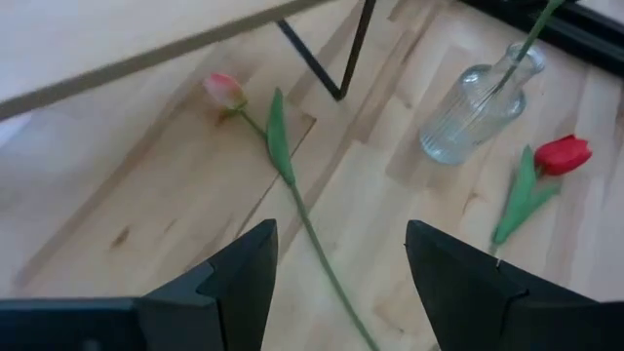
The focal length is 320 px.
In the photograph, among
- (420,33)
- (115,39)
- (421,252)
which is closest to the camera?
(421,252)

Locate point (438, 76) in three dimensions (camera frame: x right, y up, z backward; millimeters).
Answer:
(152, 125, -386)

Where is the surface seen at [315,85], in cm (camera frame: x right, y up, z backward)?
(0.1, 10.5, -35.4)

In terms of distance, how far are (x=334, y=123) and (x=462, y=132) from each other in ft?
0.413

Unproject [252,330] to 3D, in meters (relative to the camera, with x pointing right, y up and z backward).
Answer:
(-0.015, -0.037, -0.077)

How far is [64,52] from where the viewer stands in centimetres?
16.3

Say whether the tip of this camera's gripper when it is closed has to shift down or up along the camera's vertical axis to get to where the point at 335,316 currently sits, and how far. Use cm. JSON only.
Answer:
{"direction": "down", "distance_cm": 9.8}

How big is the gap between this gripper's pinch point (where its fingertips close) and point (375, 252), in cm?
19.6

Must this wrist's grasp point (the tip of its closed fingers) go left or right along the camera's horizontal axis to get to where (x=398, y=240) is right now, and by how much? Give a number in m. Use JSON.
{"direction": "right", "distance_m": 0.070}

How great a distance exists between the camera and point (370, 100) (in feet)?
1.171

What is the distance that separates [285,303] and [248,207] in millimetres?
91

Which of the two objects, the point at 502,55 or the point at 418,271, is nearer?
the point at 418,271

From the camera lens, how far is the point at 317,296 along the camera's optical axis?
27.1cm

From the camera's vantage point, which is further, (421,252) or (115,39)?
(115,39)

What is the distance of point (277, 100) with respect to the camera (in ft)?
1.071

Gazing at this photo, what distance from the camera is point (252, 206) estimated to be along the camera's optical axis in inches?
11.56

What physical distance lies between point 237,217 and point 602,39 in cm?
52.4

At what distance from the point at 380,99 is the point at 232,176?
0.612 feet

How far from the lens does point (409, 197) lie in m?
0.320

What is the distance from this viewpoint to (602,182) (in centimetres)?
36.3

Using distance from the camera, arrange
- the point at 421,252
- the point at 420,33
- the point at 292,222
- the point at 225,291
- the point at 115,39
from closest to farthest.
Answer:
the point at 225,291 → the point at 421,252 → the point at 115,39 → the point at 292,222 → the point at 420,33

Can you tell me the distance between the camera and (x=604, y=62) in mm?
422

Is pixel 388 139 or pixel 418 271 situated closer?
pixel 418 271

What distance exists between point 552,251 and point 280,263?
10.93 inches

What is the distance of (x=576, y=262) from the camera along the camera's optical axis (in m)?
0.319

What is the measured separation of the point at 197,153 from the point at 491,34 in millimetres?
416

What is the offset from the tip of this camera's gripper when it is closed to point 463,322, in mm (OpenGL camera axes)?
(25, -14, 37)
